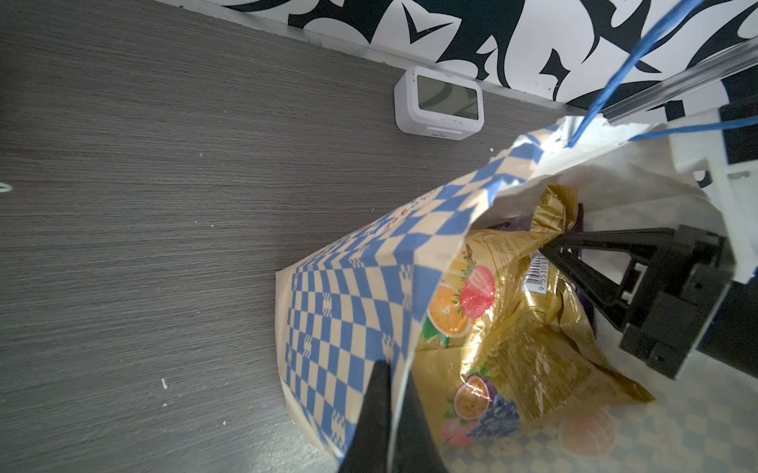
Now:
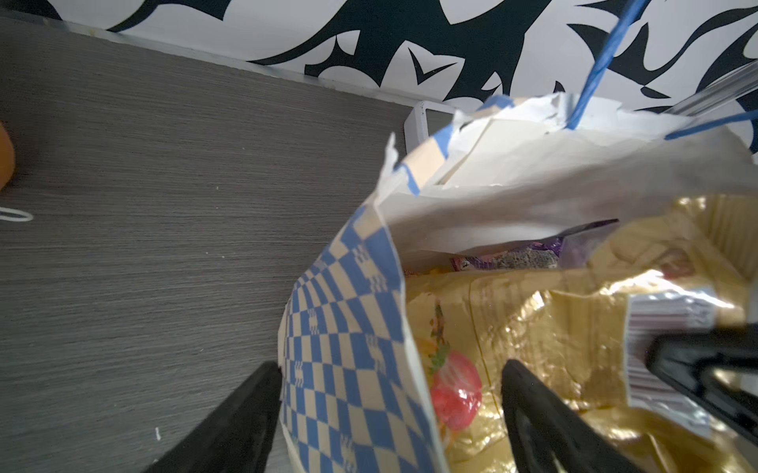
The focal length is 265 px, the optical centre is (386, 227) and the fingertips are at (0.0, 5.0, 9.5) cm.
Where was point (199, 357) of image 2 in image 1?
[196, 319]
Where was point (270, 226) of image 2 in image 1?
[257, 195]
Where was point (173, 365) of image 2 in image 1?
[172, 326]
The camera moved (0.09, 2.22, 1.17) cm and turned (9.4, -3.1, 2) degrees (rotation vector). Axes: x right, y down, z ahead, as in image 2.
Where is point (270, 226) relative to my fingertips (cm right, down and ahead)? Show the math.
In image 1: (257, 195)
Lens distortion: small, but non-square pixels can throw off triangulation
Depth by eye ≈ 30.1 cm
Right of the camera = (x − centre x) × depth ÷ focal length = (270 − 386) × 30.1 ÷ 265 = -13.2 cm
Down from the camera = (y − centre y) × depth ÷ focal length = (226 − 227) × 30.1 ÷ 265 = -0.1 cm
Offset = (right, down, depth) − fingertips = (-13.2, -0.1, 30.1) − (0.0, 5.0, 9.5) = (-13.2, -5.1, 20.6) cm
Between the fingers? no
